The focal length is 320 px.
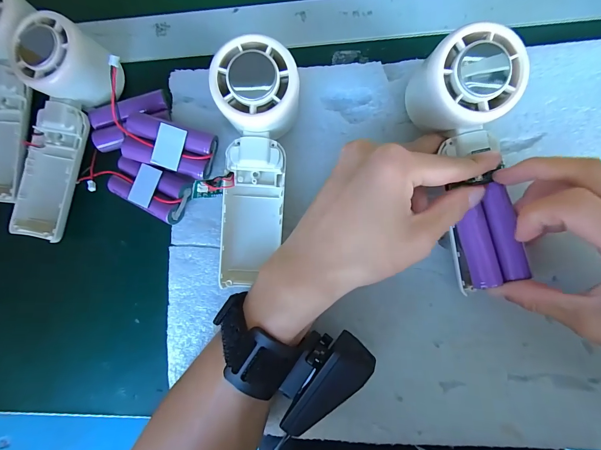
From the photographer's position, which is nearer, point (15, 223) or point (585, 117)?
point (585, 117)

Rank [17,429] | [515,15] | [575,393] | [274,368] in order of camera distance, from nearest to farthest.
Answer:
[274,368]
[575,393]
[515,15]
[17,429]

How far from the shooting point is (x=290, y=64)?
0.20 m

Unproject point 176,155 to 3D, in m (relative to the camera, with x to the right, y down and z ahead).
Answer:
(-0.092, -0.052, 0.235)

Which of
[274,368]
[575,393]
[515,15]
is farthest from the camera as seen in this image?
[515,15]

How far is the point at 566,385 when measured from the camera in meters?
0.21

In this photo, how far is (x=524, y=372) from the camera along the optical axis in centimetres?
21.7

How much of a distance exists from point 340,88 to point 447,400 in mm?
242

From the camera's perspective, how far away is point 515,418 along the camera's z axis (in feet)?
0.70

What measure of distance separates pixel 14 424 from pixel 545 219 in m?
1.50

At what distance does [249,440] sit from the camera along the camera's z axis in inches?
7.97

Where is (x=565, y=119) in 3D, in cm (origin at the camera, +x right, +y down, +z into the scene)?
(19.1, -7.7, 22.9)

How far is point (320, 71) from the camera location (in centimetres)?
24.9

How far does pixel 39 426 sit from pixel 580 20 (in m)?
1.61

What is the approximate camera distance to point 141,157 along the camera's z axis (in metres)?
0.24

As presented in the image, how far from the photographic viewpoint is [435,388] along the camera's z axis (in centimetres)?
22.3

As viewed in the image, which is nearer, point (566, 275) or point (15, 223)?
point (566, 275)

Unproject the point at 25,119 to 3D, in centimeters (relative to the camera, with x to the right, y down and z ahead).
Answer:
(-22.4, -8.6, 25.8)

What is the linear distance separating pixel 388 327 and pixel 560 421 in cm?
12.3

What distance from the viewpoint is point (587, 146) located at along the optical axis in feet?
0.74

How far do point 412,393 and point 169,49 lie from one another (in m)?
0.34

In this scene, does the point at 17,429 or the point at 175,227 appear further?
the point at 17,429

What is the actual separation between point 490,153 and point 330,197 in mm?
101
